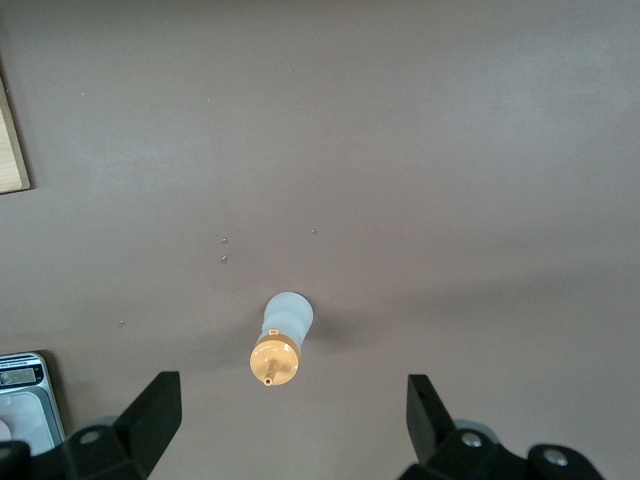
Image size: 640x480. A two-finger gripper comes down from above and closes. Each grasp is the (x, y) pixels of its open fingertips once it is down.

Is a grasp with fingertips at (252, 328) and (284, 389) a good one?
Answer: Yes

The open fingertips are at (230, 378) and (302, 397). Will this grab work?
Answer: No

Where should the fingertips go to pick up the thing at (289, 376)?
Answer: [[245, 343], [308, 361]]

